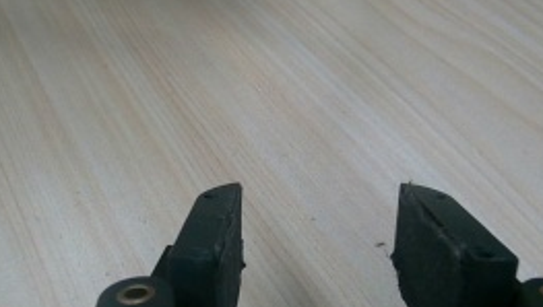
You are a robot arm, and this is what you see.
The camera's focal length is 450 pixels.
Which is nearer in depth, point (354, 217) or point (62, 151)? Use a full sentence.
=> Between point (354, 217) and point (62, 151), the one that comes first in depth is point (354, 217).
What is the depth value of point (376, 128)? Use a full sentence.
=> From where the picture was taken, point (376, 128) is about 17.2 cm away.
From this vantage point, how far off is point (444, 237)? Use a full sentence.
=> The photo places point (444, 237) at a depth of 7.5 cm.
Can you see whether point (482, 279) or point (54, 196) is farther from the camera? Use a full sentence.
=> As for point (482, 279) and point (54, 196), the farther away is point (54, 196).
